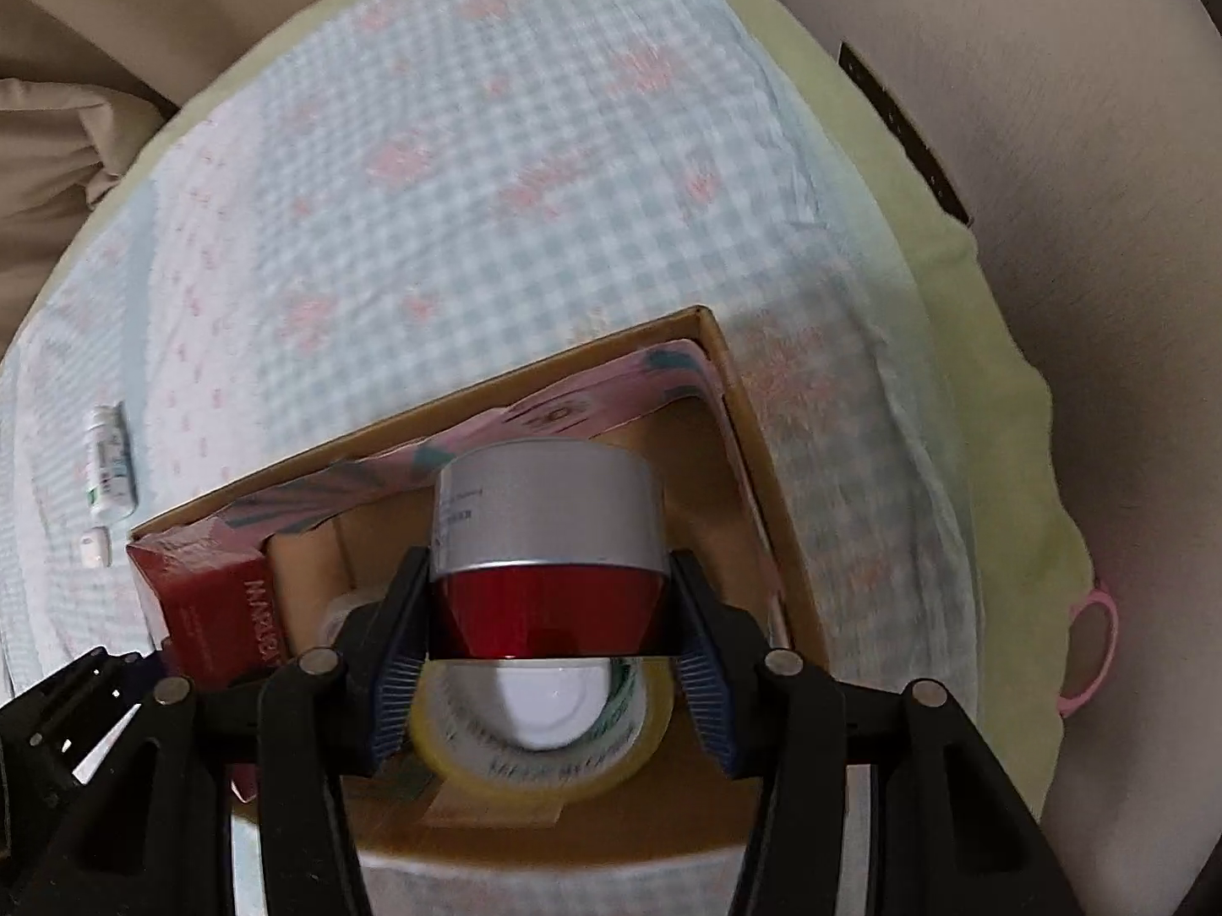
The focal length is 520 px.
Which way the cardboard box at (360,545) moves to reach the red-capped jar, left or right in the image: right.
the red-capped jar is the destination; in depth from the camera, the cardboard box at (360,545) goes closer
